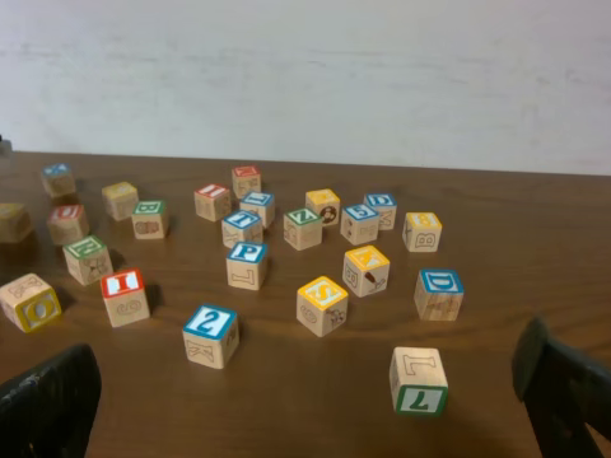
**how far to strafe and how far to raise or lower to aim at the green-lettered cube
Answer in centimeters.**
7.0 centimetres to the right / 11.7 centimetres down

**How far ahead of the fingertips is the green-lettered cube, measured along the gripper's pointing direction? Answer in centimeters.**
11.7 centimetres

